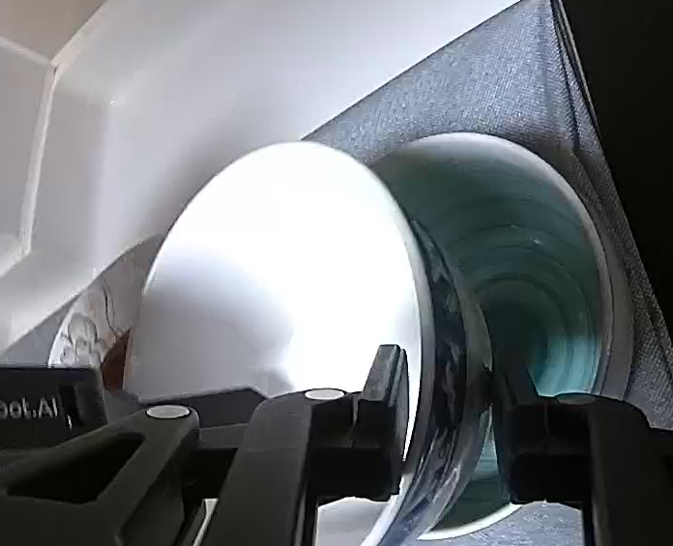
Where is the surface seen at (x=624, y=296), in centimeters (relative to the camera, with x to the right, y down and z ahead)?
(8.4, 0.8, 20.0)

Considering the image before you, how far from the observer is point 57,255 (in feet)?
1.52

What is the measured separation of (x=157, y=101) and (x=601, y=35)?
320 mm

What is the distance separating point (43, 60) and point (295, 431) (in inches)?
19.20

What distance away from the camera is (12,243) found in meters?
0.46

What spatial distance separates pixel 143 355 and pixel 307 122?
0.18 meters

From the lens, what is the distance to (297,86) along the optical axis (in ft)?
1.16

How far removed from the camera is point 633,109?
21.7cm

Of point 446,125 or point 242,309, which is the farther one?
point 446,125

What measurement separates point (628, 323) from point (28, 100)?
17.32 inches

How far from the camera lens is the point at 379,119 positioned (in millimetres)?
298

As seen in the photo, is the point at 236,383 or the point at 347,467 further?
the point at 236,383

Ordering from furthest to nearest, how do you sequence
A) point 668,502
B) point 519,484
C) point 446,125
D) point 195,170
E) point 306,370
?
point 195,170
point 446,125
point 306,370
point 519,484
point 668,502

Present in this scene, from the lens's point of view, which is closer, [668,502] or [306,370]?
[668,502]

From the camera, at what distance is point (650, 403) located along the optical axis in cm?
19.0

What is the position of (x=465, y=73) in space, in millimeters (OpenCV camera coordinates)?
(49, -77, 269)

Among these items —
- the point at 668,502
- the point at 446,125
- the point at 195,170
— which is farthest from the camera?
the point at 195,170

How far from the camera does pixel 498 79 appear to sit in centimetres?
25.7

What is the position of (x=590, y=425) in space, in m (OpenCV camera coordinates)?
(0.033, 0.021, 0.090)

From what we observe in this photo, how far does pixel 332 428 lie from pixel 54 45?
1.542 ft

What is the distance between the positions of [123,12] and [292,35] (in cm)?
14.7

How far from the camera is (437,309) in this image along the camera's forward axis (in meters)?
0.14

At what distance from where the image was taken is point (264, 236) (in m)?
0.19
